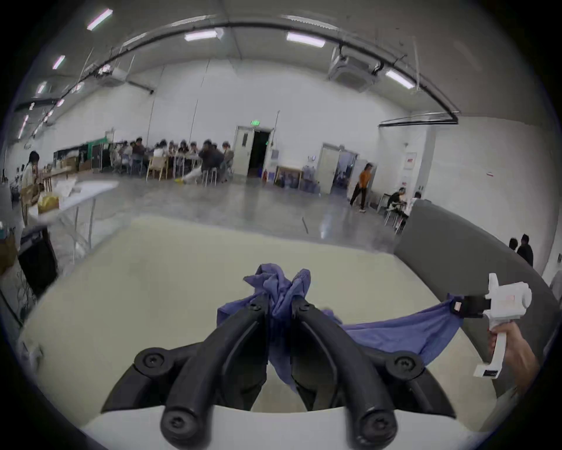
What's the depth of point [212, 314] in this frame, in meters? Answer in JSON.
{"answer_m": 0.45}
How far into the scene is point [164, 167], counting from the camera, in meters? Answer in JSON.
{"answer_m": 4.08}
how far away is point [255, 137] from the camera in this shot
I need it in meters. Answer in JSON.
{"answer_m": 6.23}
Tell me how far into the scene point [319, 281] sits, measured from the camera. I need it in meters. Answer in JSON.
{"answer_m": 0.73}
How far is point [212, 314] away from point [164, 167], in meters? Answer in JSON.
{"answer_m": 5.33}
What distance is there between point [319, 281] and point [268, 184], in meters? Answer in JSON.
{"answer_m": 5.86}
